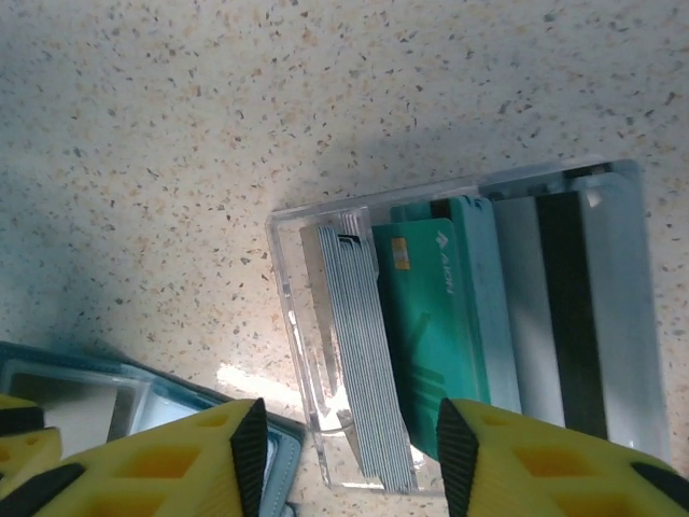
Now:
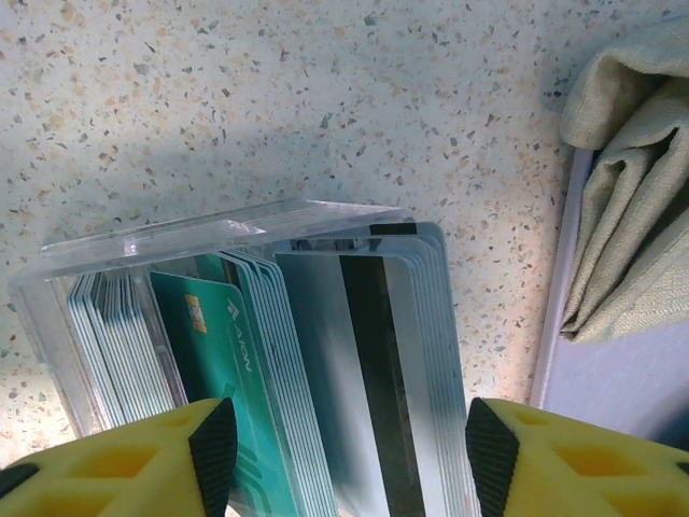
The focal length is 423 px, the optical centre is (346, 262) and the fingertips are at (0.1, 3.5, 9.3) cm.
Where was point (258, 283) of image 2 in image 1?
[471, 212]
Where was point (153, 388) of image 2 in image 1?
[371, 306]
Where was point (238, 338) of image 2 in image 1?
[443, 265]
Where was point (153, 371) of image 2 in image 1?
[373, 291]
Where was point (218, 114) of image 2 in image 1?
[411, 106]
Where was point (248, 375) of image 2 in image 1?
[449, 297]
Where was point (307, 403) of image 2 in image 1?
[503, 318]
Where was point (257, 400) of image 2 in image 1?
[455, 319]
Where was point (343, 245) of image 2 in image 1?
[537, 190]
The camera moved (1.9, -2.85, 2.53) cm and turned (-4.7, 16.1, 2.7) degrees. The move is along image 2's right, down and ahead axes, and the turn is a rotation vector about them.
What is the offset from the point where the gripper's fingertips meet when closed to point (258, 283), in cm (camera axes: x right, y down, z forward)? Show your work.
In image 1: (471, 212)
Lens distortion: small
With the camera's turn undone = (471, 212) rotated by (4.7, -16.1, -2.7) degrees = (346, 176)
Shift in y = 176 − 283 = -107 px
Pixels from centre = 176 − 262 = -86 px
Depth = (focal length × move down − pixels from centre × move ahead) ÷ shift = (423 × (-2.85) − (-86) × 2.53) ÷ (-107) = (-1205.55 − (-217.58)) ÷ (-107) = -987.97 ÷ (-107) = 9.2 cm
Right of the camera = (x − centre x) × depth ÷ focal length = (258 − 346) × 9.2 ÷ 423 = -1.9 cm
Down from the camera = (y − centre y) × depth ÷ focal length = (283 − 262) × 9.2 ÷ 423 = 0.5 cm
From the fingertips = (right, down, depth) − fingertips = (-1.9, 0.5, 9.2) − (0.1, 3.5, 9.3) = (-2.0, -3.0, -0.1) cm
Is that point where the fingertips would close? no
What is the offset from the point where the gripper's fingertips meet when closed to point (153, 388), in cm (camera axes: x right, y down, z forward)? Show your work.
In image 1: (371, 306)
Lens distortion: small
With the camera's turn undone = (371, 306) rotated by (4.7, -16.1, -2.7) degrees = (252, 273)
Shift in y = 273 − 388 = -115 px
Pixels from centre = 273 − 262 = 11 px
Depth = (focal length × move down − pixels from centre × move ahead) ÷ shift = (423 × (-2.85) − 11 × 2.53) ÷ (-115) = (-1205.55 − 27.83) ÷ (-115) = -1233.38 ÷ (-115) = 10.7 cm
Right of the camera = (x − centre x) × depth ÷ focal length = (153 − 346) × 10.7 ÷ 423 = -4.9 cm
Down from the camera = (y − centre y) × depth ÷ focal length = (388 − 262) × 10.7 ÷ 423 = 3.2 cm
From the fingertips = (right, down, depth) − fingertips = (-4.9, 3.2, 10.7) − (0.1, 3.5, 9.3) = (-5.0, -0.3, 1.4) cm
Is that point where the fingertips would close? no
